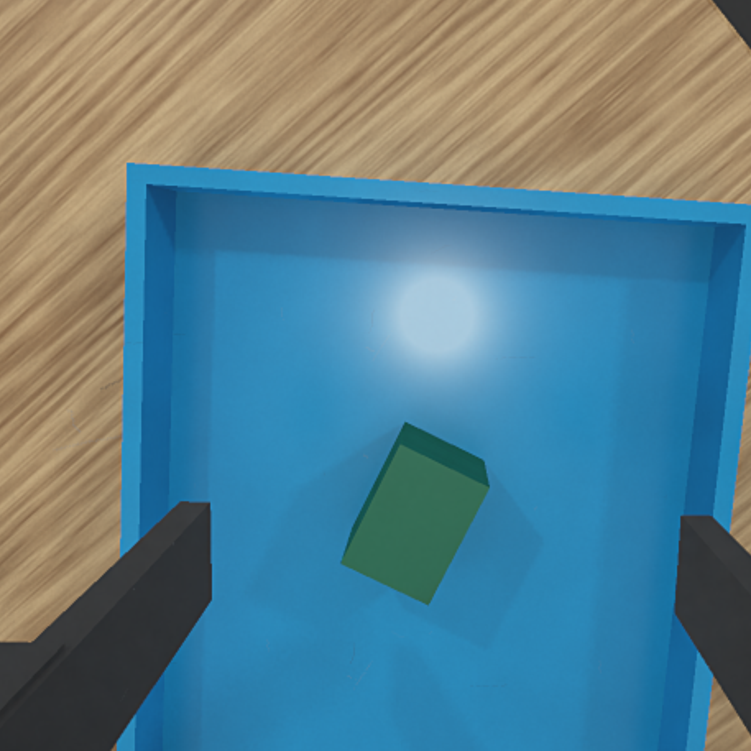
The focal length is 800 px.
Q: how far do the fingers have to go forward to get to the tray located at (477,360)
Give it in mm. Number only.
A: 65
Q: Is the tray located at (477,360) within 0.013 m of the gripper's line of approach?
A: No
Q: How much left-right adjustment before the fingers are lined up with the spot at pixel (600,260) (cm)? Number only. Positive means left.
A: -4.1
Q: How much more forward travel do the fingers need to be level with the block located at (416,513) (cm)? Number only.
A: 3.8
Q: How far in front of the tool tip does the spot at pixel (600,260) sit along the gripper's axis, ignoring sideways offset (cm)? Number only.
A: 6.6
